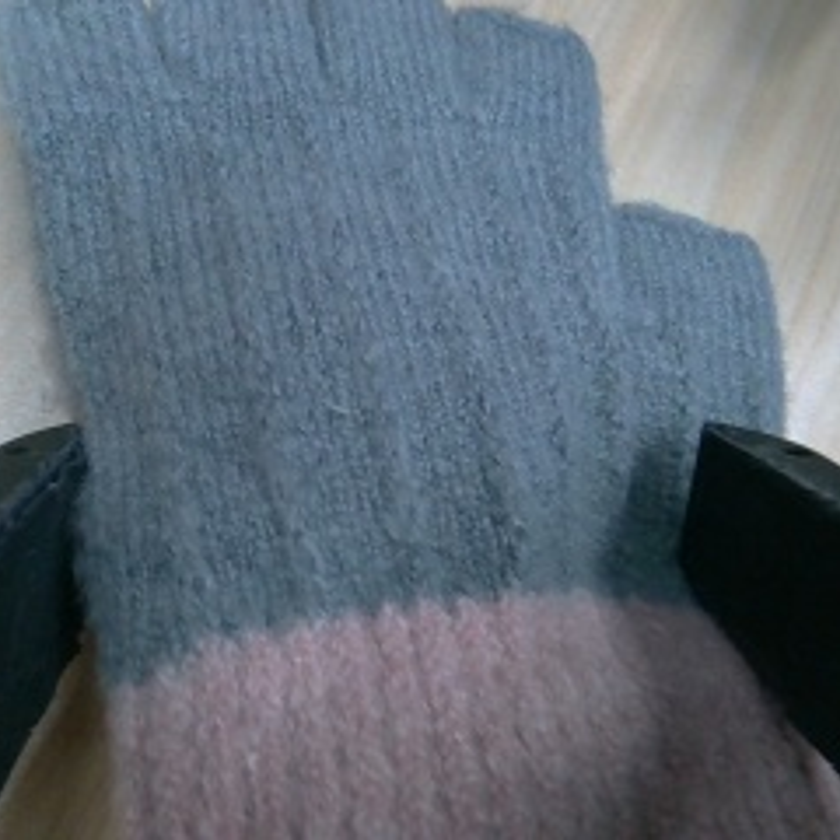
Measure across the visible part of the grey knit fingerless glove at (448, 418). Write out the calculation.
Real span ≈ 9.1 cm
Opposite edges: (85, 483), (778, 361)
Span in the image = √((778 − 85)² + (483 − 361)²) = 704 px
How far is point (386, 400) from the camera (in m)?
0.09
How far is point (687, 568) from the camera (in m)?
0.09
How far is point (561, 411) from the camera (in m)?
0.09
